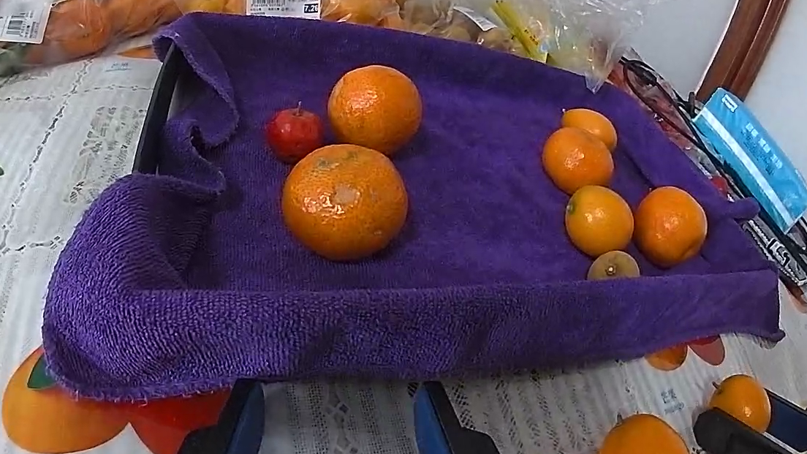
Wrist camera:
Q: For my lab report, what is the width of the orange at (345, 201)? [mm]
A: about 41 mm
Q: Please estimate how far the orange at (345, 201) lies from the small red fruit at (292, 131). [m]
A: about 0.059 m
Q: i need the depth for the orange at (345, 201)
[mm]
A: about 140 mm
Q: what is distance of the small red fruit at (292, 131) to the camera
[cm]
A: about 18.1 cm
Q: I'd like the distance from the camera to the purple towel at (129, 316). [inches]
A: about 3.8 in
